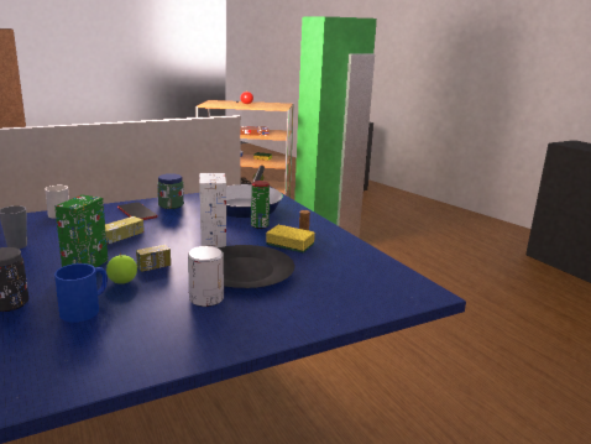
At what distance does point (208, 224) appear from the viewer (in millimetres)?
1331

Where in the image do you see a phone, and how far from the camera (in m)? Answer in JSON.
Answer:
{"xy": [137, 210], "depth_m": 1.600}

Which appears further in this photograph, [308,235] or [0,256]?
[308,235]

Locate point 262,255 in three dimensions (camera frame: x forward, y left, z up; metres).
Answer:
(1.323, 0.084, -0.085)

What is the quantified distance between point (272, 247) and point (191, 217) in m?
0.340

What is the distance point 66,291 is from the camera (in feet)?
3.211

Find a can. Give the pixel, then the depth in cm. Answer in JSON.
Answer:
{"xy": [205, 276], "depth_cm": 105.4}

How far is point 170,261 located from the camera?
1.257 m

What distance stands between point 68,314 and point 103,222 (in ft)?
0.972

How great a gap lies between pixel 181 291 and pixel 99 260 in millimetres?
249

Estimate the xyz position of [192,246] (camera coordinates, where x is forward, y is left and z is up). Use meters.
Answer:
(1.376, 0.277, -0.066)

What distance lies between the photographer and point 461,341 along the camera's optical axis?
2505 mm

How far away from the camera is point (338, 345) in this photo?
101.7cm

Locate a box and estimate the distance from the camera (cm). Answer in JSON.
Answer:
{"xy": [213, 209], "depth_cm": 131.9}

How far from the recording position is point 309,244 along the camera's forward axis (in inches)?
55.03

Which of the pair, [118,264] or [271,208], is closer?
[118,264]

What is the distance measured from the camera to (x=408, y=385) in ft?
7.149

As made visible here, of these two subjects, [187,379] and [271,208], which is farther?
[271,208]

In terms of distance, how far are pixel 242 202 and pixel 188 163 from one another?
45.6cm

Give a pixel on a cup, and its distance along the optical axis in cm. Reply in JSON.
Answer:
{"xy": [14, 225], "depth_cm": 128.1}

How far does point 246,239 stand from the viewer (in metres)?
1.442
